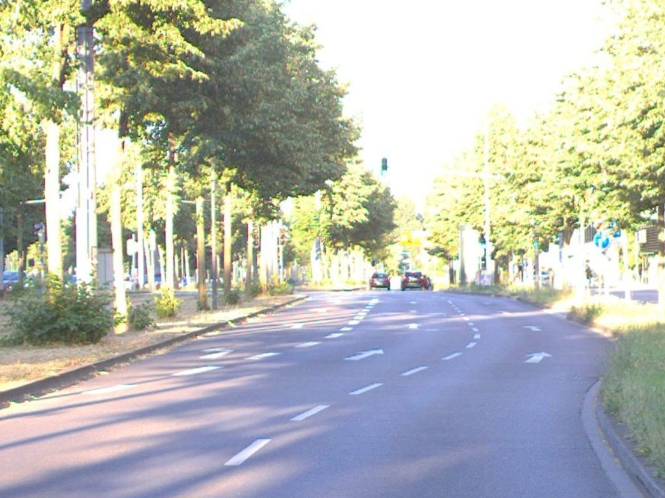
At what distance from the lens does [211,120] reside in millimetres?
62367

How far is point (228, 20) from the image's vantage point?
1667 inches

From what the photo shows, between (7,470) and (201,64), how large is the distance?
24.2 meters

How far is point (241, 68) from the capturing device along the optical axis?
51.7 m

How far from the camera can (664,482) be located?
1767 centimetres

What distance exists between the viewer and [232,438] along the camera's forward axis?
23.4 meters

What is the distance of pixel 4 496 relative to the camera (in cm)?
1725

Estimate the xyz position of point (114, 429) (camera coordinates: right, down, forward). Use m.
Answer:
(-2.03, 1.67, 24.34)

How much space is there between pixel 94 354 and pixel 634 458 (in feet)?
58.8

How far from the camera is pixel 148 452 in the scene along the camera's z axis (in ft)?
69.9

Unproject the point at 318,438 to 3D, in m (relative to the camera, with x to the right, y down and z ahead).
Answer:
(-0.12, 1.68, 23.25)

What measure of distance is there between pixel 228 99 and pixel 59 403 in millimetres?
23911

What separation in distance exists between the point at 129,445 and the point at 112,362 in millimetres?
14039

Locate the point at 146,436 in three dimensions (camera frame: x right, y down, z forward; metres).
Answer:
(-1.66, 1.66, 23.36)

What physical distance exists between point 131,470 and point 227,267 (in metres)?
54.2

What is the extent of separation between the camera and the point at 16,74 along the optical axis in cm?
3380

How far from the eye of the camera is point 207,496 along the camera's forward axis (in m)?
17.4
